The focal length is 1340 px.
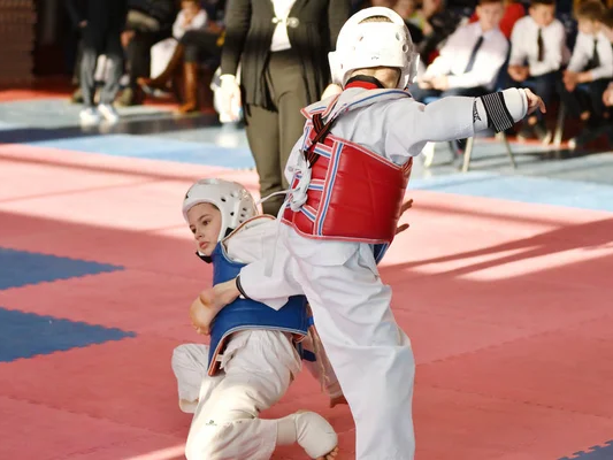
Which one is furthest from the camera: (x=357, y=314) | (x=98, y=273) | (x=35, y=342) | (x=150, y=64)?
(x=150, y=64)

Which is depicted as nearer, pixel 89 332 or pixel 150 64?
pixel 89 332

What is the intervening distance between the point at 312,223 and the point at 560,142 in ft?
30.7

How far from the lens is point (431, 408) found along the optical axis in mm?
5131

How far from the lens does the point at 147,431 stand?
4842 mm

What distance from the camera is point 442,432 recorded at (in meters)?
4.83

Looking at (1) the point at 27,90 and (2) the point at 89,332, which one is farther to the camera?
(1) the point at 27,90

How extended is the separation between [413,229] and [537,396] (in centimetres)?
373

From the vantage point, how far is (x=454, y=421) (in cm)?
496

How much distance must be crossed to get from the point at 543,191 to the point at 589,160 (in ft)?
5.47

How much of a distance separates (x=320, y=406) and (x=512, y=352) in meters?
1.20

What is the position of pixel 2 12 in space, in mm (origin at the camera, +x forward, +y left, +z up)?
(19689, 4473, 3211)

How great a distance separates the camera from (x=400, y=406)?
12.9 feet

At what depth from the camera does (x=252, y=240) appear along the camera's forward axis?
4524mm

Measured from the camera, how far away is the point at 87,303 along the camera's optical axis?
6.93 meters

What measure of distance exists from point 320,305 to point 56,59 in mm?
17585

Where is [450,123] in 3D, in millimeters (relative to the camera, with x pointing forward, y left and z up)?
(3723, -401, 297)

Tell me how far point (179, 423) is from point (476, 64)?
712cm

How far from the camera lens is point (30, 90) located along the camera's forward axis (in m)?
18.6

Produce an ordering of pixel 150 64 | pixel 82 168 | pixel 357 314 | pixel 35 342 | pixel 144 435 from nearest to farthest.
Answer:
pixel 357 314, pixel 144 435, pixel 35 342, pixel 82 168, pixel 150 64

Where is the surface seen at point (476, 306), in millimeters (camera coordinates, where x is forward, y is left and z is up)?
(6864, -875, -393)

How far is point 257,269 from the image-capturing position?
4321mm

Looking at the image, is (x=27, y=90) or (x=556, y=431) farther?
(x=27, y=90)
